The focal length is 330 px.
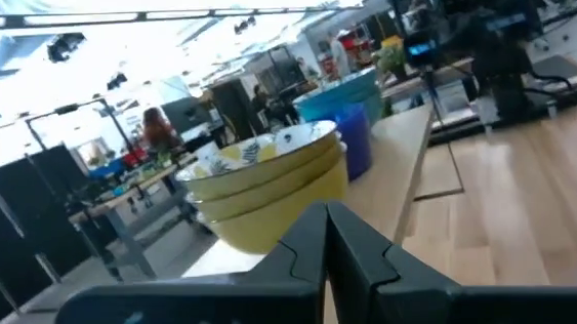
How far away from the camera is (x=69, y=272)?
11.575 feet

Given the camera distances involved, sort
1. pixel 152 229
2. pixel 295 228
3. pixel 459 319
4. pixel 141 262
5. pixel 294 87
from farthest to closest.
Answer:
pixel 294 87 → pixel 152 229 → pixel 141 262 → pixel 295 228 → pixel 459 319

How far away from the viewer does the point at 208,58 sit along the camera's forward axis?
4.530 m

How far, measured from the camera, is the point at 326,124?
26.0cm

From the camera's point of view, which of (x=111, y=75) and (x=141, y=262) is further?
(x=111, y=75)

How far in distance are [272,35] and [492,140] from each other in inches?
173.75

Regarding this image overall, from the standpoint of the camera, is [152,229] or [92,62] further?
[92,62]

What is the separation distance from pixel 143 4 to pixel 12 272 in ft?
9.938

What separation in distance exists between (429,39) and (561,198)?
0.314 meters

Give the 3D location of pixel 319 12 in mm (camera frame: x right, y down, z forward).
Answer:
(431, -2077, 4586)

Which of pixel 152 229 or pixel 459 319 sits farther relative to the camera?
pixel 152 229

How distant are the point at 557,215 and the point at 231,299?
45.1 cm

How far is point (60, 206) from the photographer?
3.580 m

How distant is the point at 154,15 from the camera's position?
3.815m

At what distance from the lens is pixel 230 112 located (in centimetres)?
456.3

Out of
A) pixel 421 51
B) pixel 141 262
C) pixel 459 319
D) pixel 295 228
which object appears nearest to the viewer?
pixel 459 319

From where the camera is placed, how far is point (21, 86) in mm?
3836

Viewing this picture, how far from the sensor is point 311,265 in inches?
2.51

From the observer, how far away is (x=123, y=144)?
414.8 centimetres

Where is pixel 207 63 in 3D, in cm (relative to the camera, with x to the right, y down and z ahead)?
(-109.6, -134.4, 453.3)

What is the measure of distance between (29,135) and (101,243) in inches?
59.81

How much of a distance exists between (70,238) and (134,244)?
0.950m

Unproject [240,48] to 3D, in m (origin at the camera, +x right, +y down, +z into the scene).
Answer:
(-0.663, -1.567, 4.602)
